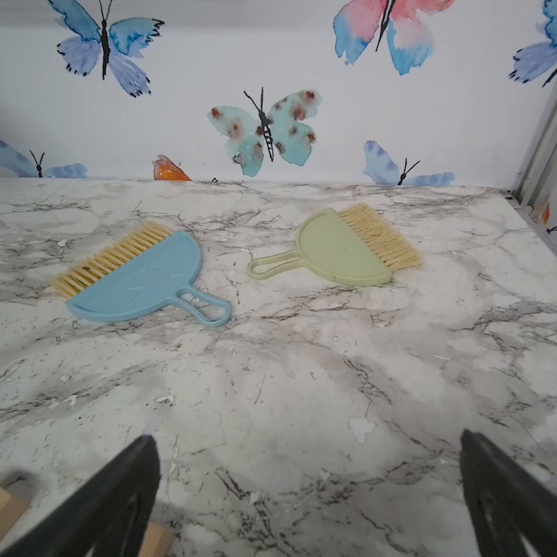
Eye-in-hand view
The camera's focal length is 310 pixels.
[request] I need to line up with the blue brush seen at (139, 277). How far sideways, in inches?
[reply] 5.9 inches left or so.
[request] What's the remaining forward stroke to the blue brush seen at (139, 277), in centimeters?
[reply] About 18.9 centimeters.
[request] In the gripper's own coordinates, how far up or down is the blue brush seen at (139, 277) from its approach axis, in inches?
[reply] Shift 1.5 inches down.
